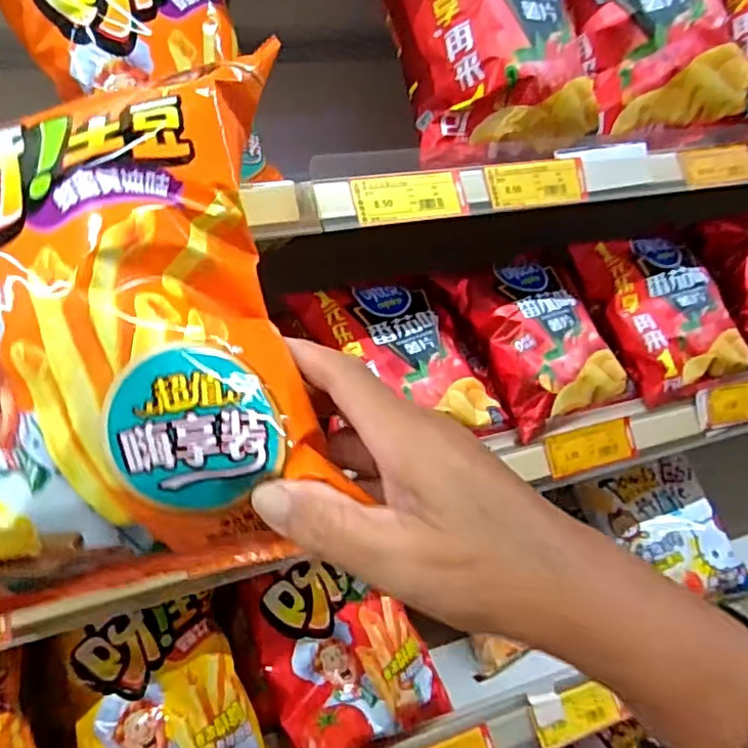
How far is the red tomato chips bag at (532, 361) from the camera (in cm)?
61.4
